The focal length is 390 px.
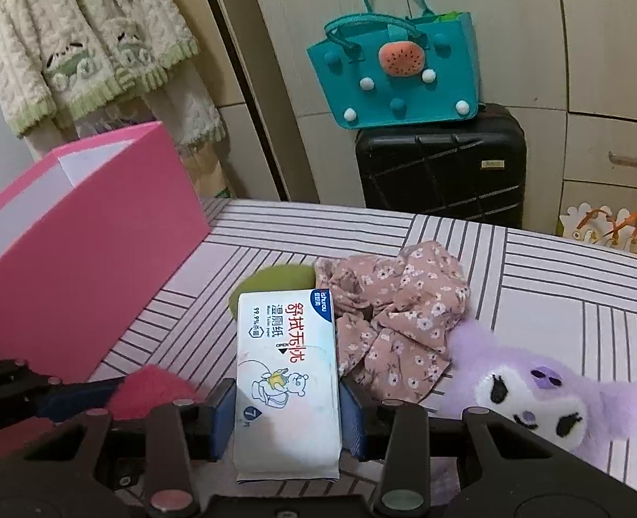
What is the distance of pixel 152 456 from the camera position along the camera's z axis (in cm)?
6.9

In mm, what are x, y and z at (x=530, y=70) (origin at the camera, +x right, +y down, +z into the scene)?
(470, -424, 699)

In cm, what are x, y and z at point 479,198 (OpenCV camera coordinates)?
(31.8, -12.3, 72.1)

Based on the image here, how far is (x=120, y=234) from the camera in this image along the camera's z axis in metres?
0.243

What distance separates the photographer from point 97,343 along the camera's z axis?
0.232 meters

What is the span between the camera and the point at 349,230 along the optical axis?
287 millimetres

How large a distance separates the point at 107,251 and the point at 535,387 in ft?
0.831

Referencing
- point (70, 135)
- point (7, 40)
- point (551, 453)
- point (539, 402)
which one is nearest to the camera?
point (551, 453)

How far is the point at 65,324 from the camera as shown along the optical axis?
20.8cm

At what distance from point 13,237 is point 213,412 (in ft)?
1.189

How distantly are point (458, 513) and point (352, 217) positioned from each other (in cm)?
25.7

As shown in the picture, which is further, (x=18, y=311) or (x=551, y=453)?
(x=18, y=311)

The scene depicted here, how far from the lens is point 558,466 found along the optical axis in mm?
61

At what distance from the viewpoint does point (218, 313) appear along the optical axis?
249mm

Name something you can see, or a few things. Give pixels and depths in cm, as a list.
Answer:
- black suitcase [439, 166]: 70.6 cm
- floral pink cloth [397, 313]: 17.3 cm
- teal felt bag [397, 72]: 62.2 cm
- purple plush toy [534, 403]: 12.1 cm

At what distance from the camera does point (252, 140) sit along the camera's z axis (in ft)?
3.907

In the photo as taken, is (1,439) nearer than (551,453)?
No

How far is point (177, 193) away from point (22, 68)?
0.718m
